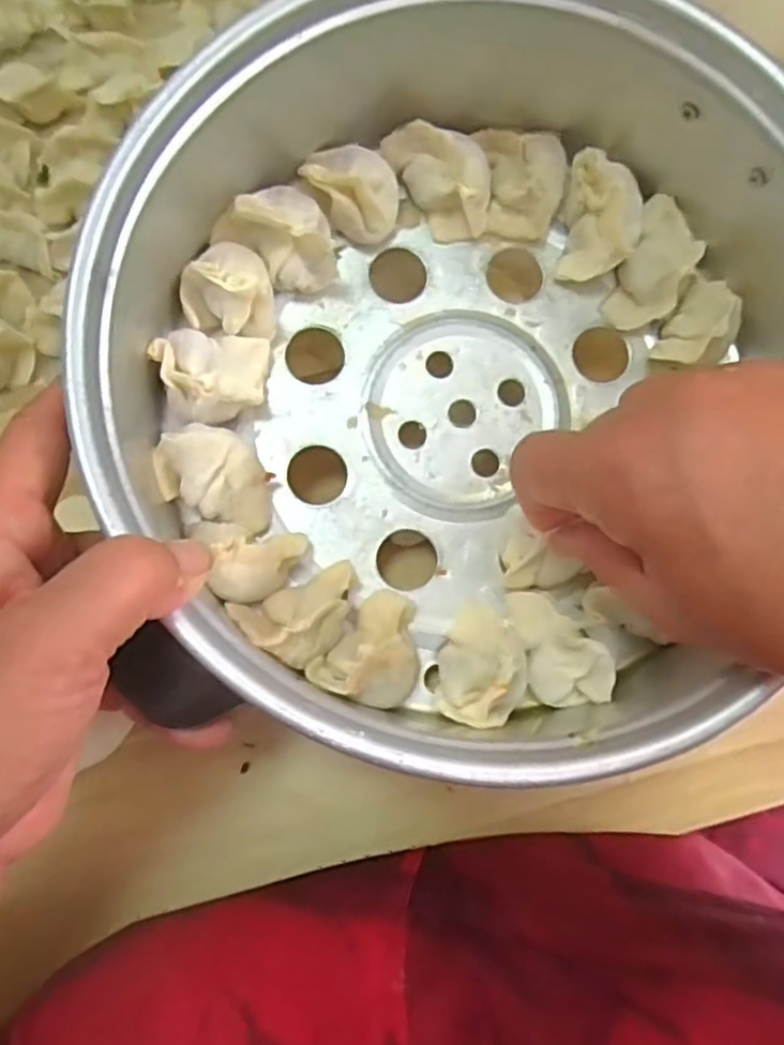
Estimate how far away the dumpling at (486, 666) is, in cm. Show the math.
Edges: (480, 604), (480, 729)
Actual size ≈ 4.7 cm
Size in the image = 729 − 604 = 125 px
Focal length ≈ 750 px
Depth = focal length × actual size ÷ size in the image = 750 × 4.7 ÷ 125 = 28.2 cm
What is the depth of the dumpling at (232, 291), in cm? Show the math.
Edges: (227, 242), (227, 335)
Actual size ≈ 3.6 cm
Size in the image = 335 − 242 = 93 px
Depth = focal length × actual size ÷ size in the image = 750 × 3.6 ÷ 93 = 29.0 cm
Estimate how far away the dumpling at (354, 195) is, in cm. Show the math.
Edges: (325, 149), (385, 240)
Actual size ≈ 4.5 cm
Size in the image = √((385 − 325)² + (240 − 149)²) = 109 px
Depth = focal length × actual size ÷ size in the image = 750 × 4.5 ÷ 109 = 31.0 cm
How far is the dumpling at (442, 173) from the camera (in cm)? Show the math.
Edges: (408, 123), (479, 237)
Actual size ≈ 5.5 cm
Size in the image = √((479 − 408)² + (237 − 123)²) = 134 px
Depth = focal length × actual size ÷ size in the image = 750 × 5.5 ÷ 134 = 30.8 cm
